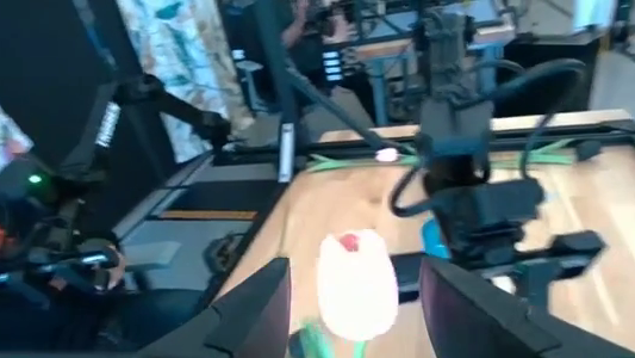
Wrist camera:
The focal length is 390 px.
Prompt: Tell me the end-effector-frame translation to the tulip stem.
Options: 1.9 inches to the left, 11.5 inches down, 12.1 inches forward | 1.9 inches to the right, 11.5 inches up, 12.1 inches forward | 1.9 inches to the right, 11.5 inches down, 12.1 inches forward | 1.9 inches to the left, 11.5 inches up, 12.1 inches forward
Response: 1.9 inches to the right, 11.5 inches down, 12.1 inches forward

